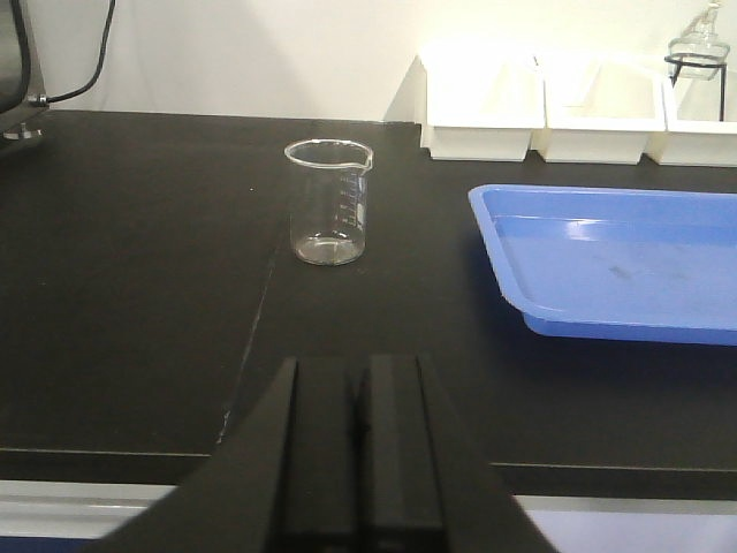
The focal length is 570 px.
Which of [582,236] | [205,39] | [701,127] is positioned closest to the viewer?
[582,236]

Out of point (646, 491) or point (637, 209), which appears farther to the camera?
point (637, 209)

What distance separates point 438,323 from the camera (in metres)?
0.439

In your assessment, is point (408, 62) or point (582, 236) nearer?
point (582, 236)

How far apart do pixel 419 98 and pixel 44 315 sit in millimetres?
674

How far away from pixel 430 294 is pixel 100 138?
1.969ft

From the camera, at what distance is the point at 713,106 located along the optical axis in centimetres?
84.6

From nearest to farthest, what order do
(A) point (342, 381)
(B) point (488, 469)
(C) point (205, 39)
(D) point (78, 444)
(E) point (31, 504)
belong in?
(B) point (488, 469) < (A) point (342, 381) < (D) point (78, 444) < (E) point (31, 504) < (C) point (205, 39)

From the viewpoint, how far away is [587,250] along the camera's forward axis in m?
0.552

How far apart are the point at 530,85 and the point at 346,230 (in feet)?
1.393

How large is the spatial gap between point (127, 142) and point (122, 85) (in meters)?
0.190

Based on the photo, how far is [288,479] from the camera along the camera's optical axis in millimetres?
79

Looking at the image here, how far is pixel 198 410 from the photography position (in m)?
0.349

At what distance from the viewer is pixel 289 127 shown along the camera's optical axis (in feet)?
3.026

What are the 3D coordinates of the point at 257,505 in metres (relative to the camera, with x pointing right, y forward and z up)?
(-0.012, 0.068, -0.030)

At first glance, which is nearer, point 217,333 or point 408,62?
point 217,333

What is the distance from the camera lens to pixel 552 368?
39.4cm

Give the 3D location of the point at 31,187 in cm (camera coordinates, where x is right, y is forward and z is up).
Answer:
(-37.9, 66.2, 7.5)

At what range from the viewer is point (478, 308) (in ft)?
1.503

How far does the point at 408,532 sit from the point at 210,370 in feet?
1.100

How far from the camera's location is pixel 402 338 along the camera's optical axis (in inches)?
16.56

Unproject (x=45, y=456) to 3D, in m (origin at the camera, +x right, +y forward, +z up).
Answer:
(-0.175, 0.320, -0.114)

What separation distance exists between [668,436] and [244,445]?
338 mm
